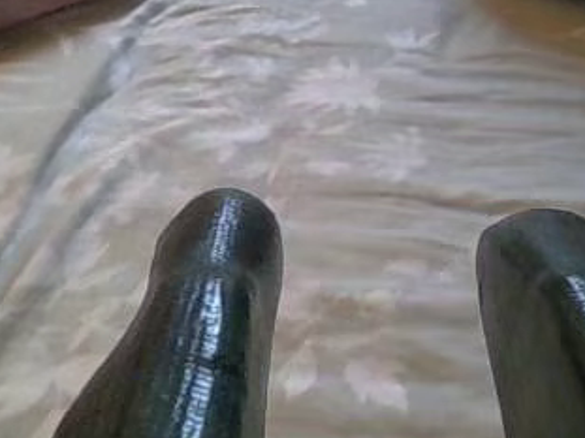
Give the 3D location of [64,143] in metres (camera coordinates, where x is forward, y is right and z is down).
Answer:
(0.565, -0.170, -0.056)

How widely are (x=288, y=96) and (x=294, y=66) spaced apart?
49 millimetres

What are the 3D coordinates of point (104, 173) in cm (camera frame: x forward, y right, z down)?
(53.6, -13.3, -3.2)

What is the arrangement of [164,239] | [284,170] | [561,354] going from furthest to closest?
[284,170] > [164,239] > [561,354]

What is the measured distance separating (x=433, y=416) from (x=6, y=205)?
314mm

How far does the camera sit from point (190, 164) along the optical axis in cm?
54.6

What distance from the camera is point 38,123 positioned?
1.925ft

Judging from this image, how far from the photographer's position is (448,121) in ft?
1.914

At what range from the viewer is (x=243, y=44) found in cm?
68.3

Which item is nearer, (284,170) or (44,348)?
(44,348)

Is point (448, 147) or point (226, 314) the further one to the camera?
point (448, 147)

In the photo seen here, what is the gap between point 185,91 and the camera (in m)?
0.623

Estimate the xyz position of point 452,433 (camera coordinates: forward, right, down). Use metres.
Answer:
(0.368, 0.078, 0.105)

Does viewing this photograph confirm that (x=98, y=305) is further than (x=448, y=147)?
No

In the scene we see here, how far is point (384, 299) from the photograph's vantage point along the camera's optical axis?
0.439 m

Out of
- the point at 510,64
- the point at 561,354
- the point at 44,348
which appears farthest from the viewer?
the point at 510,64

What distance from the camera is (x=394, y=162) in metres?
0.545

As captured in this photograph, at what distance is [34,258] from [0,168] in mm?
106

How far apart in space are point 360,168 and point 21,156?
246 millimetres

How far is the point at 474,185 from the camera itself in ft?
1.708

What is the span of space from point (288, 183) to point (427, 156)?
10.5cm

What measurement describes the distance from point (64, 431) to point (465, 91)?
0.583m

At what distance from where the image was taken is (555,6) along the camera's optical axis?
72.3 centimetres
